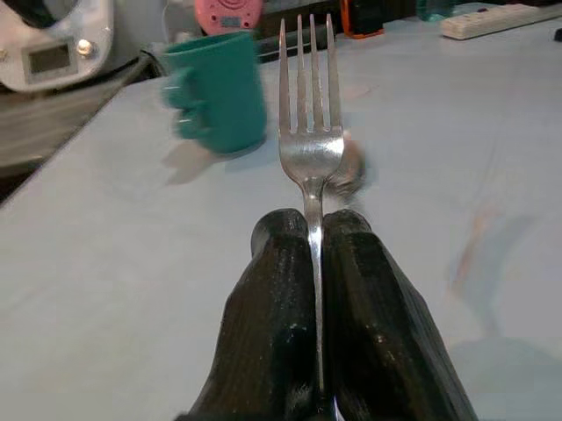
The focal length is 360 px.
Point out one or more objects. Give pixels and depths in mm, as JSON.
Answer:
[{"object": "white power strip", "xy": [493, 19], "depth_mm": 509}, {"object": "fork", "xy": [308, 133], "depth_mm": 125}]

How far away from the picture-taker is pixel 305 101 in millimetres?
136

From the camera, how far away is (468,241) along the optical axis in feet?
0.58

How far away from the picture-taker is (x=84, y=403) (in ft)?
0.47

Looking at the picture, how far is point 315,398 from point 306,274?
0.93 inches

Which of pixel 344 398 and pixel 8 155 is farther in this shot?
pixel 8 155

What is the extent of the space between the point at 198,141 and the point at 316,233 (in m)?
0.23

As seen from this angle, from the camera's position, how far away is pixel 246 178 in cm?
27.3

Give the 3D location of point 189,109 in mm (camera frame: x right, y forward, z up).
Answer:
(-74, 282, 77)

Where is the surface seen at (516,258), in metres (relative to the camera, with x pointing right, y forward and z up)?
(0.109, 0.165, -0.024)

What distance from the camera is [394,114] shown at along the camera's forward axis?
0.32 metres

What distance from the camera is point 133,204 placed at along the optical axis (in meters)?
0.27

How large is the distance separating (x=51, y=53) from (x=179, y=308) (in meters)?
0.79

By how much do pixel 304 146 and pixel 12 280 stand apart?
0.681ft

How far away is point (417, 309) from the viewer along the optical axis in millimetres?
63

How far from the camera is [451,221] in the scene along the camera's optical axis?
7.54 inches

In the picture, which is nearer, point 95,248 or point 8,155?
point 95,248

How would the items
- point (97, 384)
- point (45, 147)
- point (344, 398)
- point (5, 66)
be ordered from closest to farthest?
point (344, 398) → point (97, 384) → point (45, 147) → point (5, 66)
